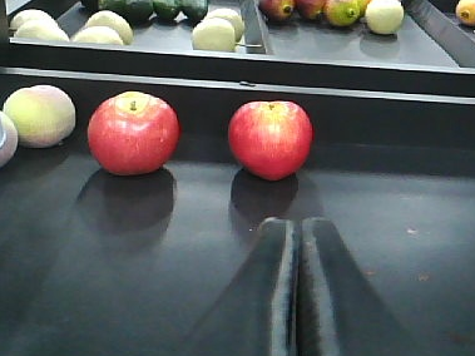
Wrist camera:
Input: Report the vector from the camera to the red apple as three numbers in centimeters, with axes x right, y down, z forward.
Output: -17.8, 2.0, 67.8
